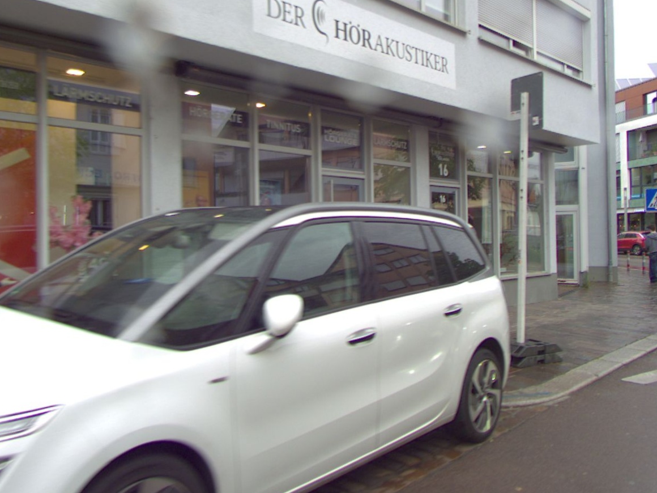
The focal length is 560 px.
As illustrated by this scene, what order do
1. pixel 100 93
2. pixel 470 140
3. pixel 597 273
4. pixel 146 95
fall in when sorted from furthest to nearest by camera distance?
pixel 597 273, pixel 470 140, pixel 146 95, pixel 100 93

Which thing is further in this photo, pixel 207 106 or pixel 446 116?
pixel 446 116

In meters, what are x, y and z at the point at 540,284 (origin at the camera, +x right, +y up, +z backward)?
(4.56, -0.80, -12.90)

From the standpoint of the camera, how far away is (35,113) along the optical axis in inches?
243

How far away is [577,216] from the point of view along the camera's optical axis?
17261 millimetres

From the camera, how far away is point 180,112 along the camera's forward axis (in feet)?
21.3

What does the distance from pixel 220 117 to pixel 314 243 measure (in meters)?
4.10

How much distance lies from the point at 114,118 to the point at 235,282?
3935 mm

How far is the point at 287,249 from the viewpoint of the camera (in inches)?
110

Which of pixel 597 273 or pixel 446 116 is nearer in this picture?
pixel 446 116

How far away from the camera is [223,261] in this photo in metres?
2.50

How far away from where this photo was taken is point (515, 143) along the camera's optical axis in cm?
1237

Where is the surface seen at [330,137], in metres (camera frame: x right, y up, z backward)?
(0.01, 1.55, -8.37)

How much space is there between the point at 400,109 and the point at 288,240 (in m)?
6.45

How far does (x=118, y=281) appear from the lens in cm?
361

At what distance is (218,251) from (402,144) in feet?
24.6

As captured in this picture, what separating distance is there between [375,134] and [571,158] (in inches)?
412

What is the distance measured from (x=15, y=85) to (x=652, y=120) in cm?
4811

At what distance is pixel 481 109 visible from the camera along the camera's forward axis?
9.35 meters

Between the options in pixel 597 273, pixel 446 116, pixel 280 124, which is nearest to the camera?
pixel 280 124

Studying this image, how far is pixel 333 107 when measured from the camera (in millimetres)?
8376

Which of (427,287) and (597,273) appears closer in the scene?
(427,287)

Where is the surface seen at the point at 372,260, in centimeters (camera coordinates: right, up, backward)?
(25, -8, -332)
